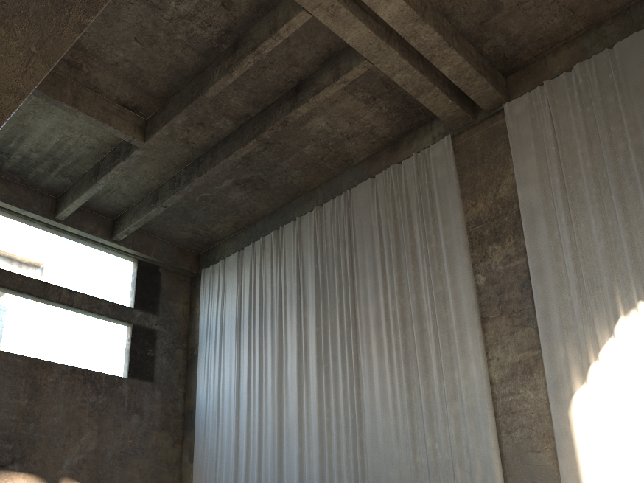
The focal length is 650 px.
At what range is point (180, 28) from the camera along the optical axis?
10.9 m

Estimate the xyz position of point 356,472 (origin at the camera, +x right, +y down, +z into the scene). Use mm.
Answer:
(612, 4092, 11131)

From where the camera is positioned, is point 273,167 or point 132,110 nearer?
point 132,110

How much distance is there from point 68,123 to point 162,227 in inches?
161

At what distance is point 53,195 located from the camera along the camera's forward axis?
14.9m

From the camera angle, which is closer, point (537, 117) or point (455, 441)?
point (455, 441)

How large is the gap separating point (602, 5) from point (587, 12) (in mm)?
226

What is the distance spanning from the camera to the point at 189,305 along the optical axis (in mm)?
17072

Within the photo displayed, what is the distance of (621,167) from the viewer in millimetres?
9762

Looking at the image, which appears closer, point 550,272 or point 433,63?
point 550,272

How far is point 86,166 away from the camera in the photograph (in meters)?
14.0

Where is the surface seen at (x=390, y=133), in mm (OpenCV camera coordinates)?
(1364, -2142, 13378)

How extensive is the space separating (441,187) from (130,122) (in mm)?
5910

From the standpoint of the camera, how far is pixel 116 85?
1198cm

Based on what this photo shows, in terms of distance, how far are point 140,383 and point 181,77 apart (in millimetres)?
7248

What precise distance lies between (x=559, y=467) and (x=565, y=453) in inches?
8.4

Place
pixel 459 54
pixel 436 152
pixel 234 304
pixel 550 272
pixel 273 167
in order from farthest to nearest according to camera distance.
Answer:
pixel 234 304 → pixel 273 167 → pixel 436 152 → pixel 459 54 → pixel 550 272

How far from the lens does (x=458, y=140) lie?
1241 cm

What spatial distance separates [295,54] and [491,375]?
6278 millimetres

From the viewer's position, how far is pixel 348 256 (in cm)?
1311

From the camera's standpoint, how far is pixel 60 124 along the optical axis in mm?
12841

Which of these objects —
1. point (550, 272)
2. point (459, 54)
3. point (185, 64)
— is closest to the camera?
point (550, 272)

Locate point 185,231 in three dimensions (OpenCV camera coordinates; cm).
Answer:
(-346, -25, 1648)
